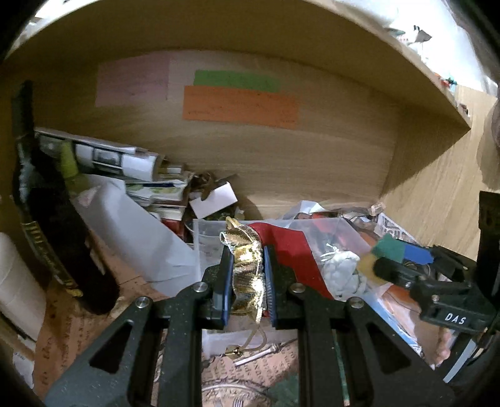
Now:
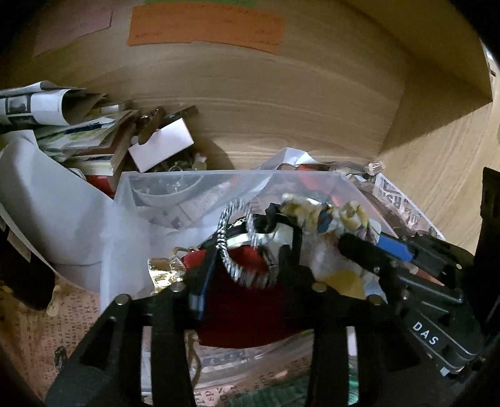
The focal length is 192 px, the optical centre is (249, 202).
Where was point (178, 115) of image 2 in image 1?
[225, 180]
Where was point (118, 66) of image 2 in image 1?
[176, 134]
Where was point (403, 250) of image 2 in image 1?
moved
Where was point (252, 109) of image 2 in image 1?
[277, 172]
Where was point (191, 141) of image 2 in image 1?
[235, 199]
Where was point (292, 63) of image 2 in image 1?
[305, 135]
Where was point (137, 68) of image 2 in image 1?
[191, 138]
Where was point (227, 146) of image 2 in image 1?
[258, 201]
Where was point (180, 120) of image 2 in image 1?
[228, 183]
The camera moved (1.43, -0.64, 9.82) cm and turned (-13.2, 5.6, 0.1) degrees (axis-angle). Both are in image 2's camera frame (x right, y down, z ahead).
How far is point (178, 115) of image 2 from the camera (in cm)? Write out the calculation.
Match in image 1: (225, 180)
Lens distortion: too large to triangulate
Depth ≈ 19.0 cm
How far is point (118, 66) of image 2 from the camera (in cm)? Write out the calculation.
Match in image 1: (176, 134)
Lens distortion: too large to triangulate
Depth ≈ 15.8 cm
